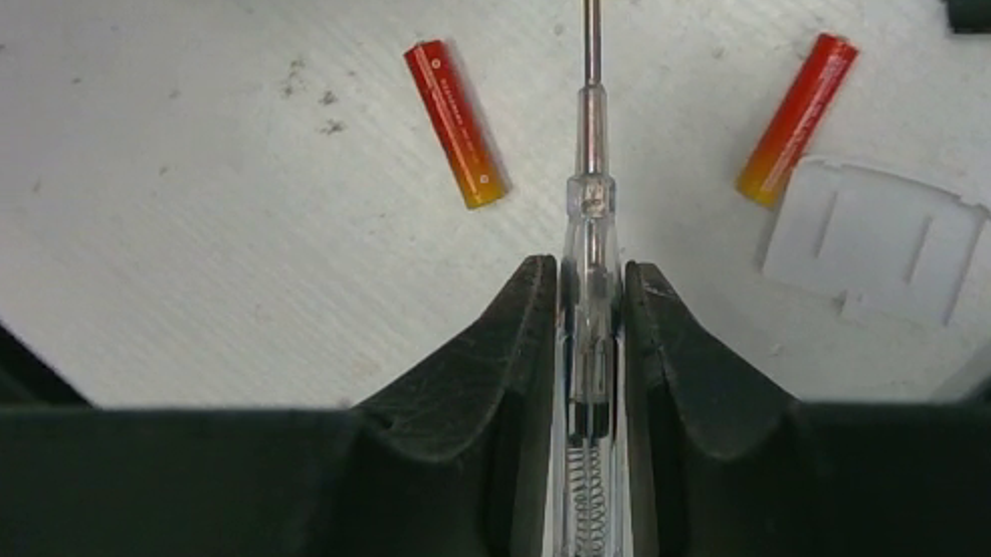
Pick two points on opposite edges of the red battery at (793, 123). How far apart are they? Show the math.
True size ≈ 4.3 cm
Edge pixels: (752, 200), (840, 39)
Size in the image = √((840 − 752)² + (200 − 39)²) = 183 px
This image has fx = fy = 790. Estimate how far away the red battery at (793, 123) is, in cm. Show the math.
Distance from the camera = focal length × true size / size in the image = 790 × 4.3 / 183 = 18.6 cm
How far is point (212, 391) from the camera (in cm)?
22.6
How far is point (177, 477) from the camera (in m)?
0.032
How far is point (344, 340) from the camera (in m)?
0.218
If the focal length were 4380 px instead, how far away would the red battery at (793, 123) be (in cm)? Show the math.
Distance from the camera = focal length × true size / size in the image = 4380 × 4.3 / 183 = 102.9 cm
